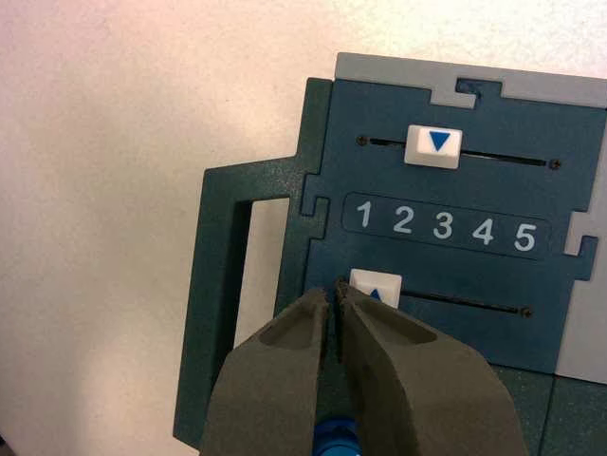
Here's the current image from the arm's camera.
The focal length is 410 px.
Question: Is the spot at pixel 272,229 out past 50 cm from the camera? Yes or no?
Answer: no

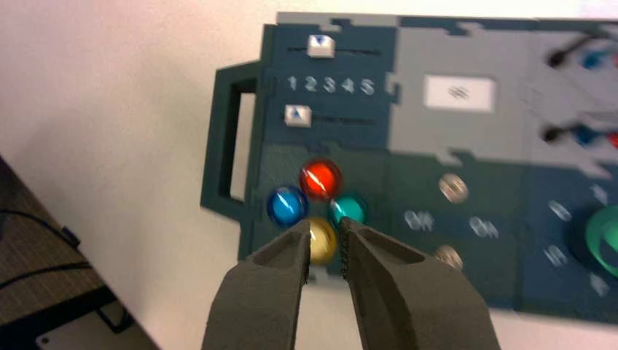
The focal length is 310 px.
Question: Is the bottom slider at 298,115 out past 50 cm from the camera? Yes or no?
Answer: no

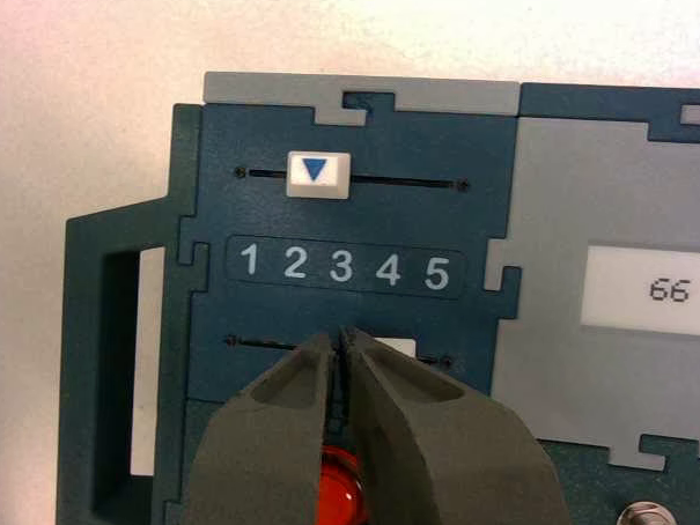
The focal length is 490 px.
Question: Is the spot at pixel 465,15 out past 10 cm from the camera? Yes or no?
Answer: yes

